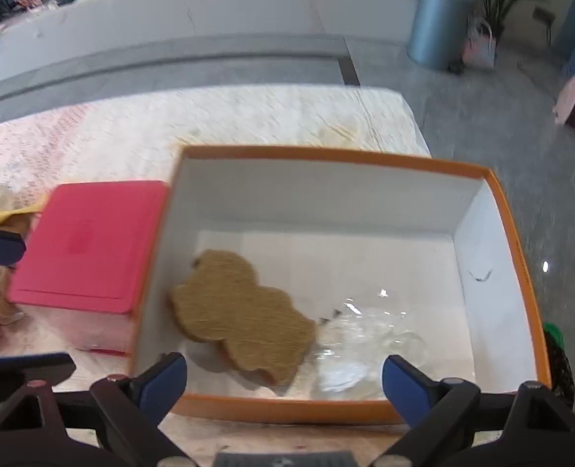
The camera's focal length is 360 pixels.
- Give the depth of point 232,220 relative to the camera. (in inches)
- 15.7 in
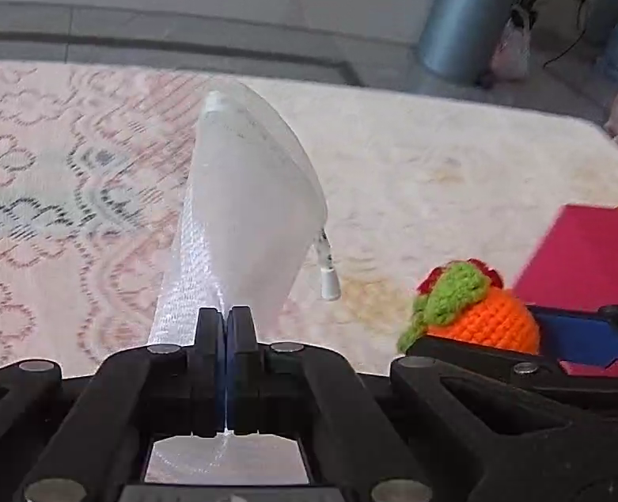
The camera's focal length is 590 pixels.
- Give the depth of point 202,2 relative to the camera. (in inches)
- 62.1 in
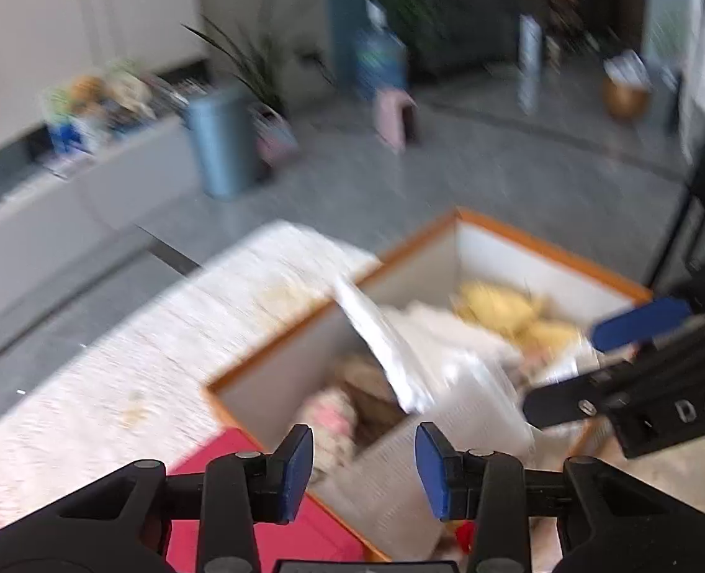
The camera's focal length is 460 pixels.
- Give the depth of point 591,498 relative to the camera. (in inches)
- 2.9 in
